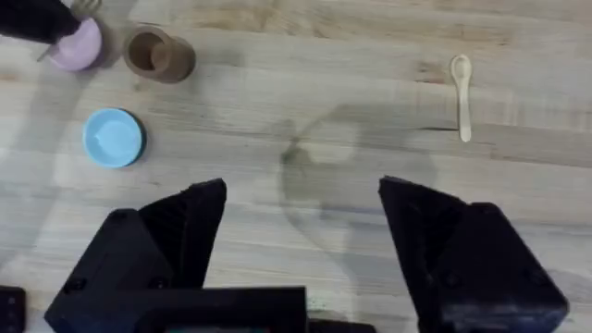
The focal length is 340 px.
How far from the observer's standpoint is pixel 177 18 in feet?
1.439

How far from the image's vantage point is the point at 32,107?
1.485ft

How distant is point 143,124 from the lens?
1.483 ft

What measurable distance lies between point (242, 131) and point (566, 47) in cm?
43.2

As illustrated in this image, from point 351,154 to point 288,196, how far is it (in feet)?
0.334

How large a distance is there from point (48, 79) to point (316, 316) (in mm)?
484

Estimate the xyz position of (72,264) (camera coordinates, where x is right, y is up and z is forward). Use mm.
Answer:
(-318, -143, 472)

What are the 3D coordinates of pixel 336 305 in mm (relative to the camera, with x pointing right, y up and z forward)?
(50, -200, 469)

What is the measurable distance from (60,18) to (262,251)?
34.8cm

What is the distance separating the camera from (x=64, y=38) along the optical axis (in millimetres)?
440

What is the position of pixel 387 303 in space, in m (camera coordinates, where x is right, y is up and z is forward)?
(0.120, -0.197, 0.467)

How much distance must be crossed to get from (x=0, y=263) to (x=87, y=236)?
13.2 centimetres

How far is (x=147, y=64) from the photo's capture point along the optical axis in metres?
0.417

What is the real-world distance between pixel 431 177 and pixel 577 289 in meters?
0.254

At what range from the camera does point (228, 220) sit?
461 mm

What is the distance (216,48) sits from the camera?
1.448 ft

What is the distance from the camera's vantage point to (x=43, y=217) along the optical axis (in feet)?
1.529

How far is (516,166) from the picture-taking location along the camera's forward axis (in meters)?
0.447
